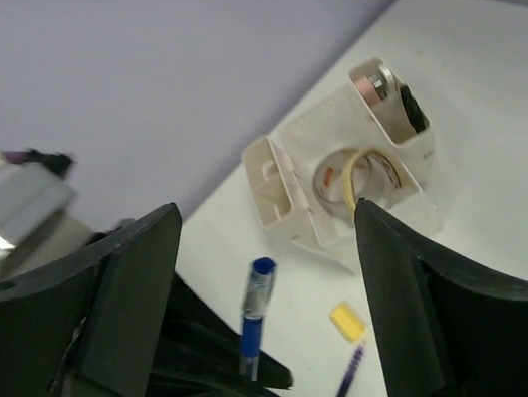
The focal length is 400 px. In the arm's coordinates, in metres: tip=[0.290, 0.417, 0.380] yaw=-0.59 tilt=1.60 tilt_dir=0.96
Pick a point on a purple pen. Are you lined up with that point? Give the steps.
Purple pen: pixel (357, 354)
Going straight down, the gripper lands at: (454, 388)
Offset right in the image ≈ -0.091 m
Offset up in the image ≈ 0.044 m
Image right, in the arm's axes = (cos(yaw), sin(yaw)) = (cos(-0.59), sin(-0.59)) = (0.831, -0.556)
Image up, in the arm's axes = (-sin(yaw), cos(yaw)) = (0.556, 0.831)
Move = offset right × image right + offset up × image up = -0.091 × (0.831, -0.556) + 0.044 × (0.556, 0.831) = (-0.051, 0.087) m
New position = tip + move = (0.290, 0.417) + (-0.051, 0.087) = (0.239, 0.504) m
Distance to move = √((-0.051)² + 0.087²) = 0.101 m
Lined up (within 0.02 m)? 0.101 ≥ 0.02, so no
